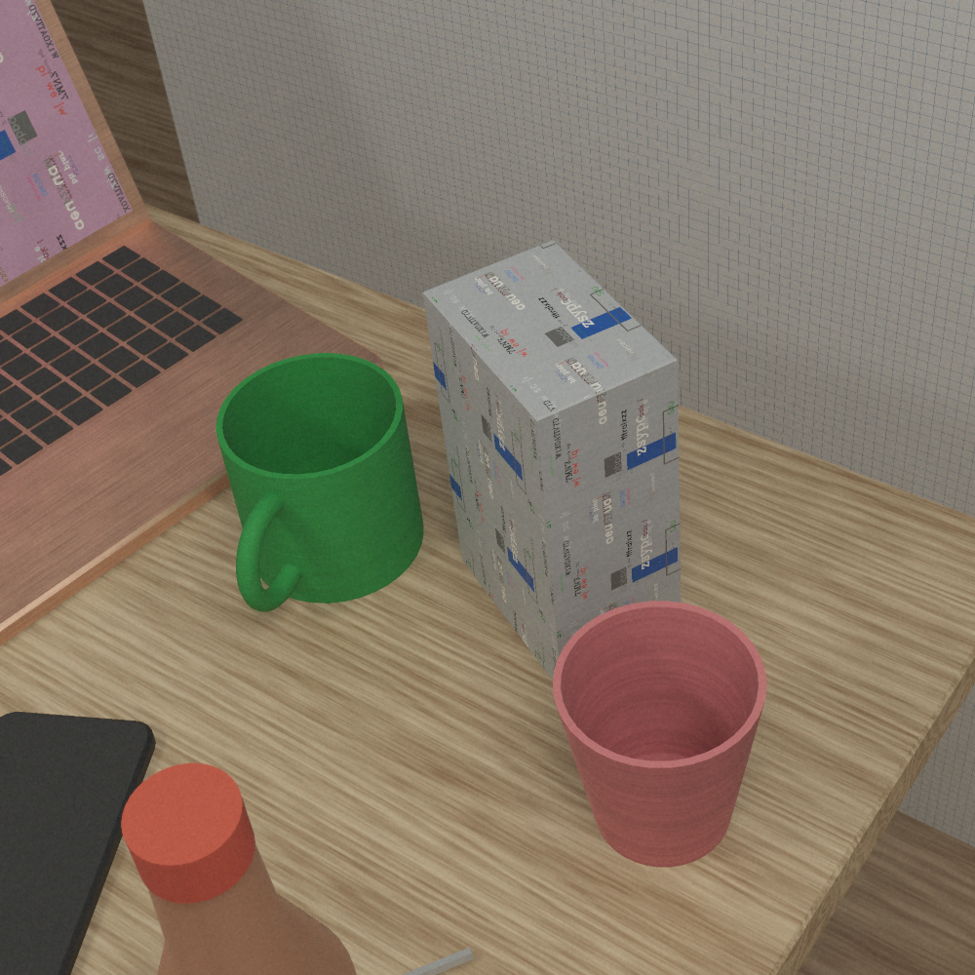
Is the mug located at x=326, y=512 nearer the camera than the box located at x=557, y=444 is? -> Nope
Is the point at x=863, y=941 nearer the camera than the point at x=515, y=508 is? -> Nope
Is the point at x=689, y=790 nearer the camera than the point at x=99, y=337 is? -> Yep
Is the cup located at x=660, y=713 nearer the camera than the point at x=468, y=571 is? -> Yep
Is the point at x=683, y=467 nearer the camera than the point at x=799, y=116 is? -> Yep
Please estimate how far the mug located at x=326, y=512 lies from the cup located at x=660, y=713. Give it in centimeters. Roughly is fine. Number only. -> 17
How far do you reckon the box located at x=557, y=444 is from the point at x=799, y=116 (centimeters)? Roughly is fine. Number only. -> 52
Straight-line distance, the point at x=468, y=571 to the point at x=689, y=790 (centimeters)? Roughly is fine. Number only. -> 20
